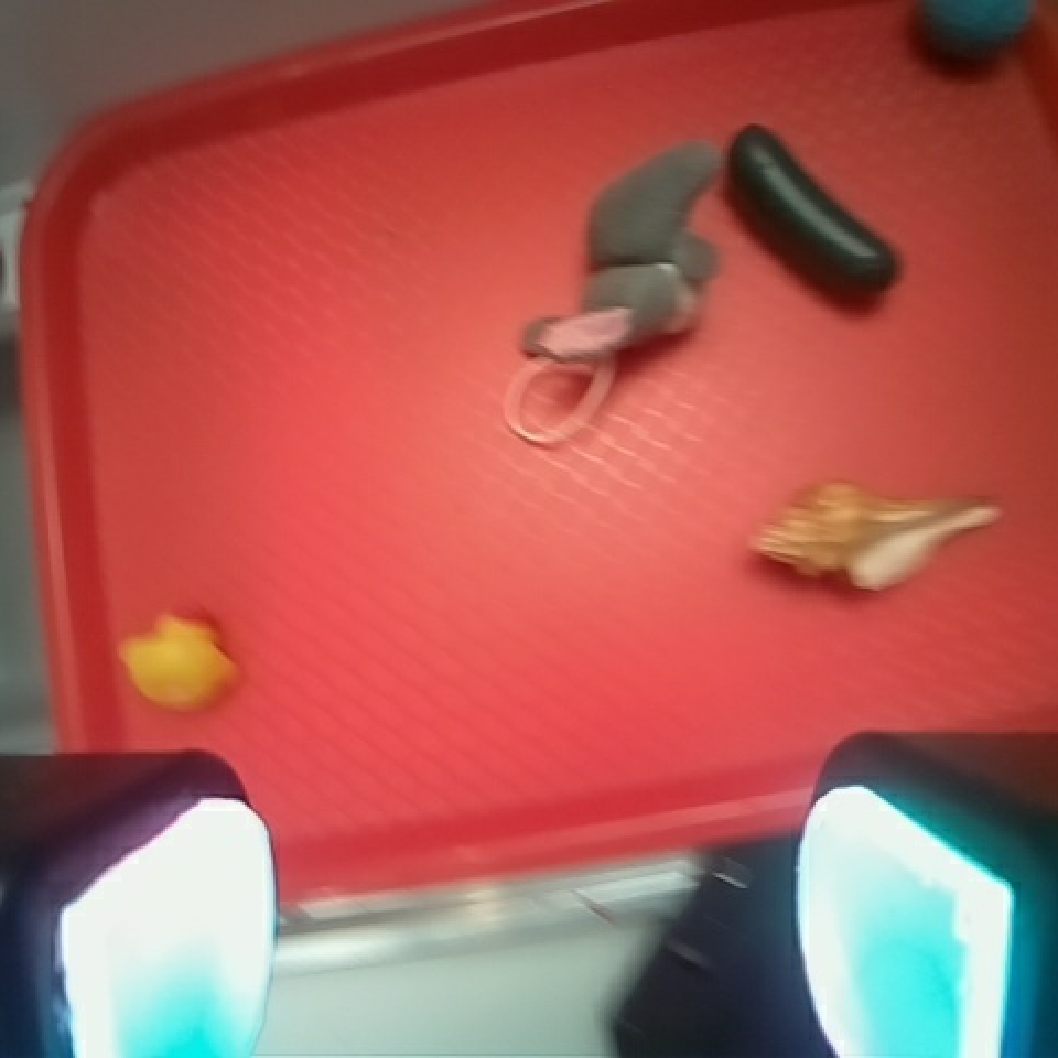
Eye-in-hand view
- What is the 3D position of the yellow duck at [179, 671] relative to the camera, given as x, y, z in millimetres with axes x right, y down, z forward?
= (-118, 47, 256)
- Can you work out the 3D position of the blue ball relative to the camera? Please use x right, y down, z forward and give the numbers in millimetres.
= (183, -194, 257)
